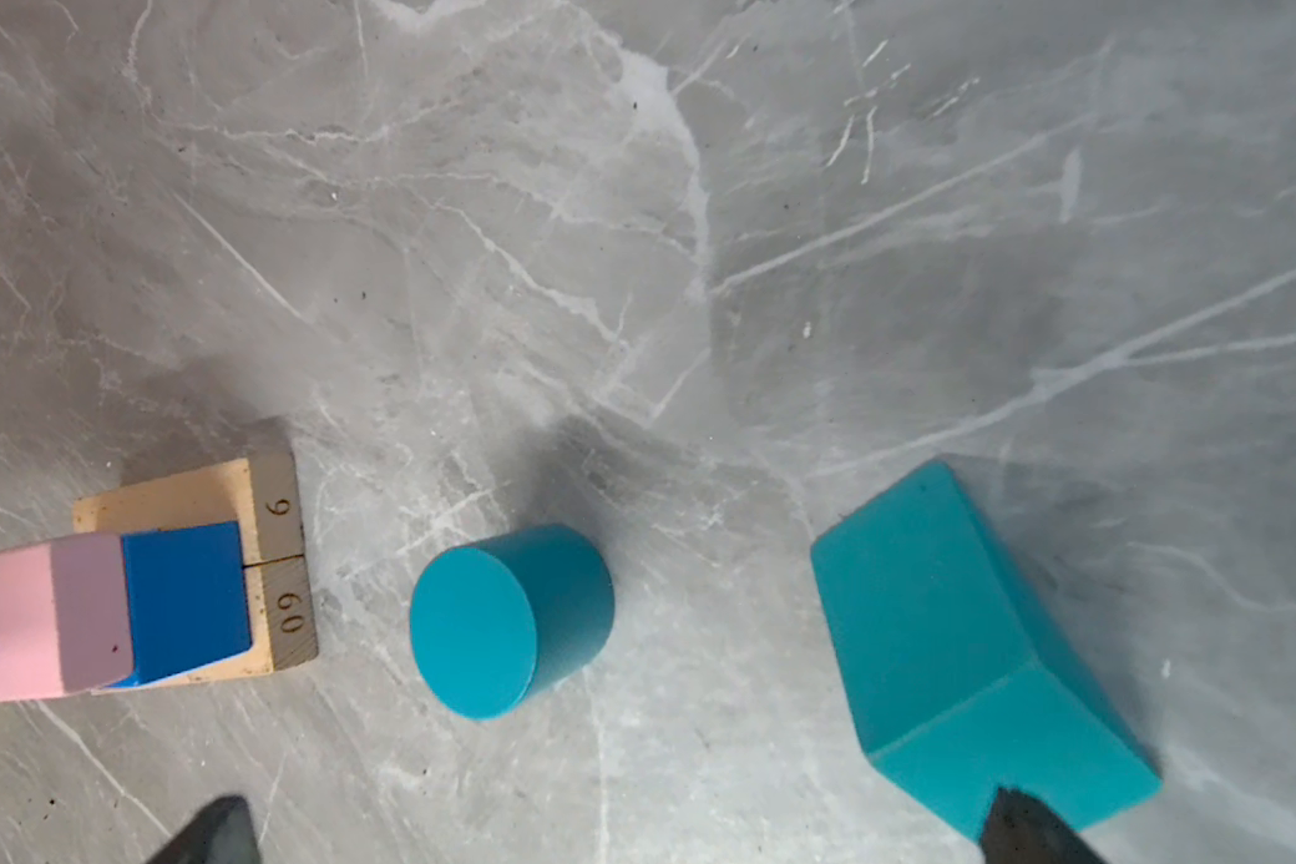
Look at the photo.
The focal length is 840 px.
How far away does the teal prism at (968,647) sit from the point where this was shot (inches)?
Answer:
4.8 in
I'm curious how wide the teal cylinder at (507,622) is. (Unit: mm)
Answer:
28 mm
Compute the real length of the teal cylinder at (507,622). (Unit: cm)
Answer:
4.1 cm
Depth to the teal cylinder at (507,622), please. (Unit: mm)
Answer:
153 mm
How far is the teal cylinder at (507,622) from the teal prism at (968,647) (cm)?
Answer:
7.8 cm
